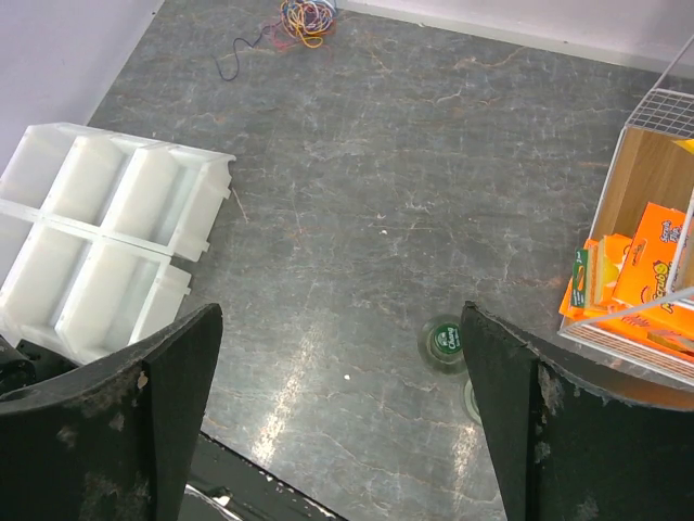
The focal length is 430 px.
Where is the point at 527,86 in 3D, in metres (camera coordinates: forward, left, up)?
(0.615, -0.267, 0.255)

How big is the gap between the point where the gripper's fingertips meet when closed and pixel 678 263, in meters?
0.267

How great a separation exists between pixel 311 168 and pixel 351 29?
0.263m

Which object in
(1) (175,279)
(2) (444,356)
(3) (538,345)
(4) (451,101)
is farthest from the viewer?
(4) (451,101)

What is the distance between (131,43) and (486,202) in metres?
0.739

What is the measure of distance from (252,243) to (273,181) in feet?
0.339

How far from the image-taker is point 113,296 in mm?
632

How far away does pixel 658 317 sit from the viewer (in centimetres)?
36.3

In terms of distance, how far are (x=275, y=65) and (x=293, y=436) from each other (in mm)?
591

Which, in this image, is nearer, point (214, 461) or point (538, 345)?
point (538, 345)

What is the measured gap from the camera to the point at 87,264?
0.590 m

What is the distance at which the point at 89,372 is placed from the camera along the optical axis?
0.286 ft

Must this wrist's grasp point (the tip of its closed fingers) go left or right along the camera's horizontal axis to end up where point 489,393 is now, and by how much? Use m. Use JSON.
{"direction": "right", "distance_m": 0.044}

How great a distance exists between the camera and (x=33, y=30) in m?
0.715

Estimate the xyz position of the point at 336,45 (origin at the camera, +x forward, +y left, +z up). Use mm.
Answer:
(709, 14, 363)

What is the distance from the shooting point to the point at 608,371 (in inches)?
3.42

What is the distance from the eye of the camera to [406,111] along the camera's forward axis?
0.645m

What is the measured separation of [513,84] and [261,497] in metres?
0.667

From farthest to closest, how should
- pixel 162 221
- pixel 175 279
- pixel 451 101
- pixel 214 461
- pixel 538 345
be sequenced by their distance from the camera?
pixel 162 221 → pixel 451 101 → pixel 175 279 → pixel 214 461 → pixel 538 345

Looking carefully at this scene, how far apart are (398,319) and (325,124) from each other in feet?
1.077

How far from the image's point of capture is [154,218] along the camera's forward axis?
0.671 meters

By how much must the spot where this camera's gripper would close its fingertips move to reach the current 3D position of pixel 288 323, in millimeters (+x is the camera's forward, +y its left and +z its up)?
(440, 76, -69)

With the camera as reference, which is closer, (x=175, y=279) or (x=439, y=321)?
(x=439, y=321)

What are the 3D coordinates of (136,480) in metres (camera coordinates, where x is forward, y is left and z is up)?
(0.088, 0.044, -0.046)

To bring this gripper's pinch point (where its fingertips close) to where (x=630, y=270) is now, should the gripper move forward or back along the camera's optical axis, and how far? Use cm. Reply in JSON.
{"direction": "forward", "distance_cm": 22.7}

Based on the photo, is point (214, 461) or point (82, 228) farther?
point (82, 228)

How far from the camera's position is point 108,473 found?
78mm
